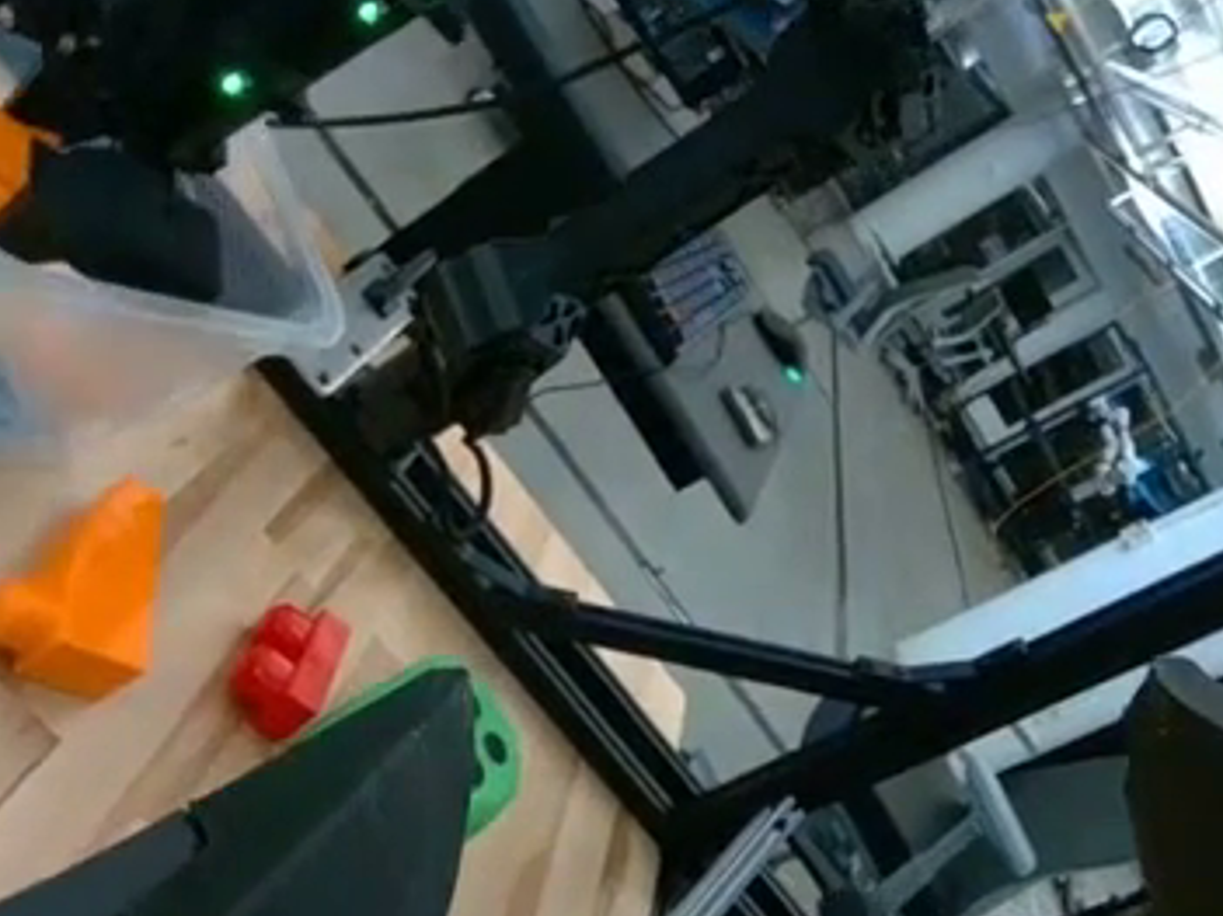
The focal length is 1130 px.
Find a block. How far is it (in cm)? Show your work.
Location: (67, 618)
Edge pixels: (15, 674), (159, 552)
Size in pixels = √((159 - 15)² + (674 - 552)²) = 189 px
Real size ≈ 7.4 cm
Distance from the camera = focal length × real size / size in pixels = 1130 × 7.4 / 189 = 44.2 cm
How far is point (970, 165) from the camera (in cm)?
501.7
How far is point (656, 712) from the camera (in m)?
0.868
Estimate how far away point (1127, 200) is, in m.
5.037
